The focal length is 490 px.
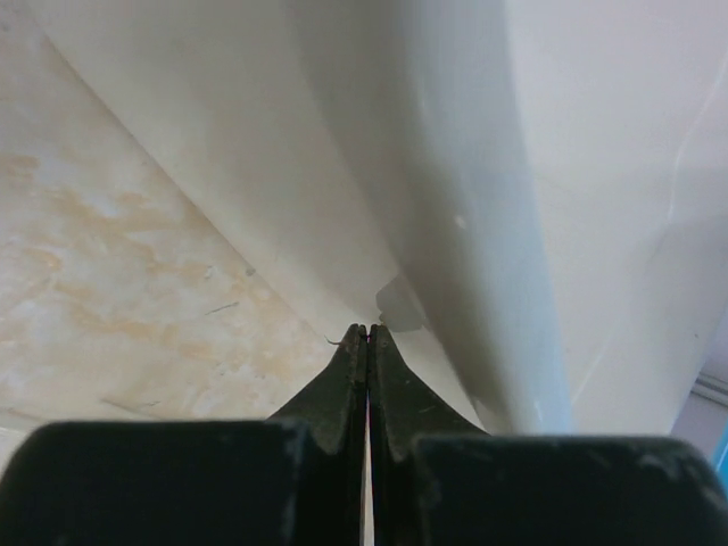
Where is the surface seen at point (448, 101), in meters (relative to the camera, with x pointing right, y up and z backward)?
(0.039, 0.078, -0.224)

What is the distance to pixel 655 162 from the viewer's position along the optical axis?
14.35 inches

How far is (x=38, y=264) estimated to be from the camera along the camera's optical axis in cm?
18.2

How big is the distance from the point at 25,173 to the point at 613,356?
381 millimetres

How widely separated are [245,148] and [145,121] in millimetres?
40

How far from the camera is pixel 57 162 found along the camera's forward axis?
17.6 centimetres

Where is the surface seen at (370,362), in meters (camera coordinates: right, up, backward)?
(0.001, -0.020, -0.112)

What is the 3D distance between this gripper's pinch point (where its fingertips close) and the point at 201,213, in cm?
11.5

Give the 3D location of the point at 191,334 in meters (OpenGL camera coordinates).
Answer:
(-0.084, -0.030, -0.239)

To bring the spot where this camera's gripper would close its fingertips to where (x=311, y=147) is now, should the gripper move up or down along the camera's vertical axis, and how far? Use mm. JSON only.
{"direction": "up", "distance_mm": 73}

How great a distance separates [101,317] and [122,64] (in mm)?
101

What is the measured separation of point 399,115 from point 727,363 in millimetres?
741

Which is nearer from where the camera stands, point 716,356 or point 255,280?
point 255,280

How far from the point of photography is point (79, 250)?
0.190 m

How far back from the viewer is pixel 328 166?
21.2 centimetres

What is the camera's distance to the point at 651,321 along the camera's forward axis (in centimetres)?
37.3

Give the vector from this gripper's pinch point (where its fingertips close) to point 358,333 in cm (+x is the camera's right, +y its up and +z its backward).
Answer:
(-0.3, 0.3, 1.7)

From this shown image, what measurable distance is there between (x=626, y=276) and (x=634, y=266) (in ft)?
0.033

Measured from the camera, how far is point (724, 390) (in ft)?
2.438

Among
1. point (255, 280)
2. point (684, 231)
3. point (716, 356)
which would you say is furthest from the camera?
point (716, 356)

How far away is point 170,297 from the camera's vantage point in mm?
225

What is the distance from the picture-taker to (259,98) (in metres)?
0.201

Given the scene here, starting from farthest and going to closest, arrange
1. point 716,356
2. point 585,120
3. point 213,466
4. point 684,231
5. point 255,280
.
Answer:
point 716,356 > point 684,231 > point 585,120 > point 255,280 > point 213,466

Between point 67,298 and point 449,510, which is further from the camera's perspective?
point 67,298

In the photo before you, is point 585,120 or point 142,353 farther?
point 585,120

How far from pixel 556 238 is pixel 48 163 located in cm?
30.0

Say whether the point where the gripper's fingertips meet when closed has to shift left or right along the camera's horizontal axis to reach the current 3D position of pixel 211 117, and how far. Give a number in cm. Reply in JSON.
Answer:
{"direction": "left", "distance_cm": 6.4}
